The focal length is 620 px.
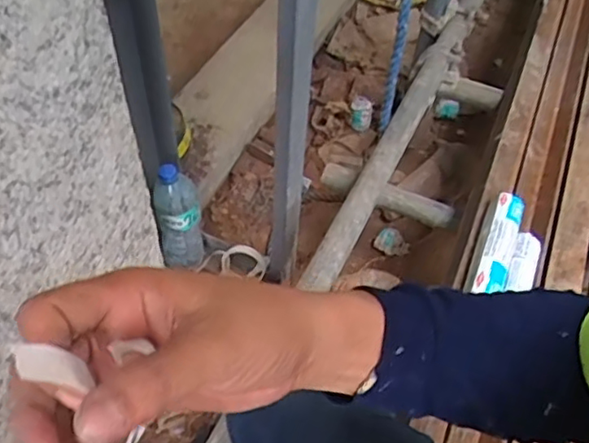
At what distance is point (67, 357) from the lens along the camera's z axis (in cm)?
23.4

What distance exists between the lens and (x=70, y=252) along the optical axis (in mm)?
793

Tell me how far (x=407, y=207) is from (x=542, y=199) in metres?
0.236

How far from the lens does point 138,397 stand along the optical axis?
0.226 m

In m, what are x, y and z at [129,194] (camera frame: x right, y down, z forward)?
(-0.235, -0.039, 0.881)

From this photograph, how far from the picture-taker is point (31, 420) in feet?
0.772

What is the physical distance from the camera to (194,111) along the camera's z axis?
1.509 meters

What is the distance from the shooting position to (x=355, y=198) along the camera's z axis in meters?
1.023

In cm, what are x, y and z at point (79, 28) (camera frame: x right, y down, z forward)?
(-22.3, -20.1, 64.1)

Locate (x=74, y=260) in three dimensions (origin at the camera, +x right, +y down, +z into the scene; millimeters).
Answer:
(-288, 51, 807)

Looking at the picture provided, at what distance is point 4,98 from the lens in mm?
582

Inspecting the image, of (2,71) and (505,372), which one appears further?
(2,71)

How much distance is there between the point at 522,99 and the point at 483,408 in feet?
3.149

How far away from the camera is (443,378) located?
354mm

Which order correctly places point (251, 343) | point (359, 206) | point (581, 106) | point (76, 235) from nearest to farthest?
point (251, 343), point (76, 235), point (359, 206), point (581, 106)

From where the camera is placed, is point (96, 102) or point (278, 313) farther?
point (96, 102)

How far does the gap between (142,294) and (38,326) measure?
1.69 inches

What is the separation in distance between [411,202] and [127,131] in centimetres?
56.7

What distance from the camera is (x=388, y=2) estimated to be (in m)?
1.949

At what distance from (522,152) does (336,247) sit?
0.412 m

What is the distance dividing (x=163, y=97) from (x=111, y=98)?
0.858ft

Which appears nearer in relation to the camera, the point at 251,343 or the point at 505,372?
the point at 251,343

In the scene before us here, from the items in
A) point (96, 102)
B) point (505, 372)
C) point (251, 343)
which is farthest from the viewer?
point (96, 102)
